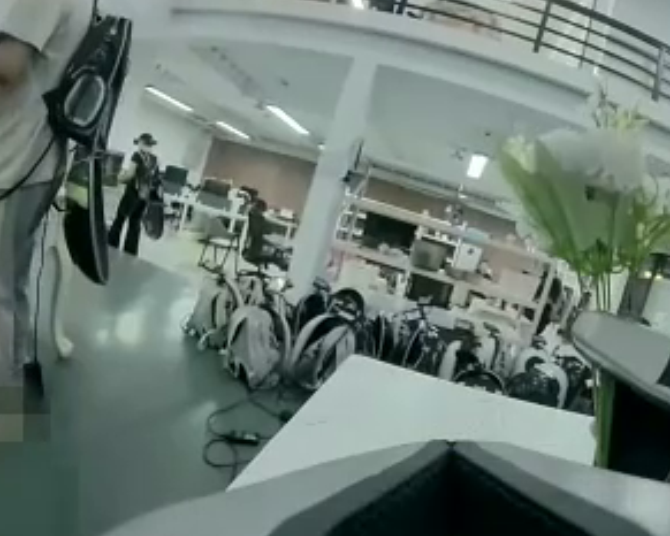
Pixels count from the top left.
I'm checking: pixel (249, 150) further than 500 cm from the camera?
[a] Yes [b] No
[a] Yes
What's the camera's distance to pixel (150, 286)?
[a] 171 cm [b] 305 cm [c] 96 cm
[b] 305 cm
Tell me the distance from the camera to pixel (136, 175).
[a] 1021 cm [b] 220 cm [c] 367 cm [d] 612 cm
[c] 367 cm
Pixel (150, 286) to pixel (533, 383), how far?
[a] 555 cm [b] 307 cm [c] 94 cm [d] 170 cm
[b] 307 cm
how much deeper in the frame is pixel (143, 166) than pixel (533, 383)
[a] 190 cm [b] 273 cm
[a] 190 cm
